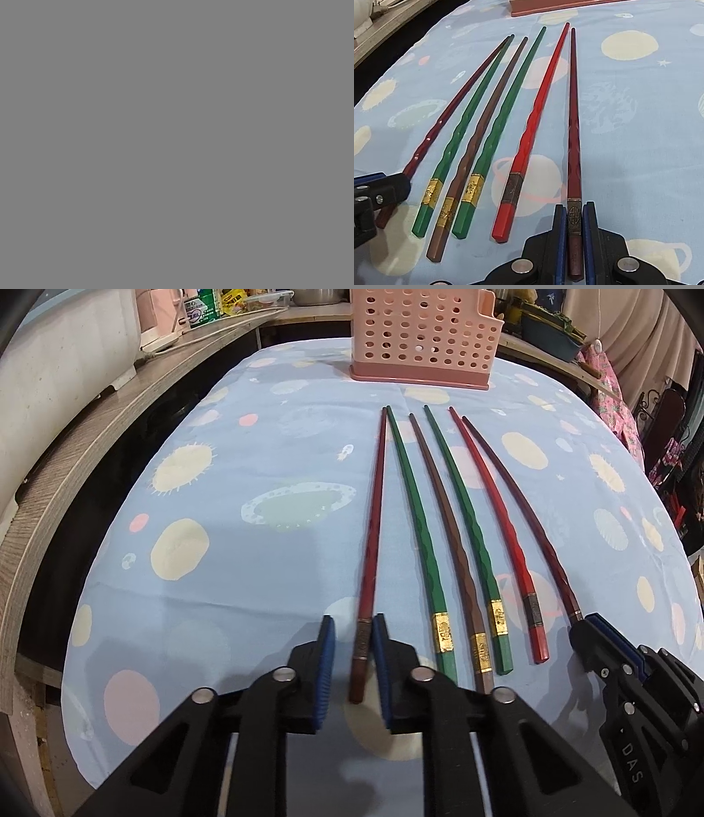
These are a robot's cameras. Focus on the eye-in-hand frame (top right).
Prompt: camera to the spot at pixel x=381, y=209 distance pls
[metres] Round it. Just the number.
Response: 0.17

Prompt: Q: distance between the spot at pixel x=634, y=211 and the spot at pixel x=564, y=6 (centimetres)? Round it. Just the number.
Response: 30

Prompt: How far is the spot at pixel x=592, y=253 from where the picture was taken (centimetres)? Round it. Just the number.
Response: 8

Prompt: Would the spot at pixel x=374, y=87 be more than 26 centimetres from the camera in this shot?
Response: yep

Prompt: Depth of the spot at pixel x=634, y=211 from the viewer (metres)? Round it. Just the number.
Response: 0.12

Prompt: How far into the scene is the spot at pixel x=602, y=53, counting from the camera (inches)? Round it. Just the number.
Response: 9

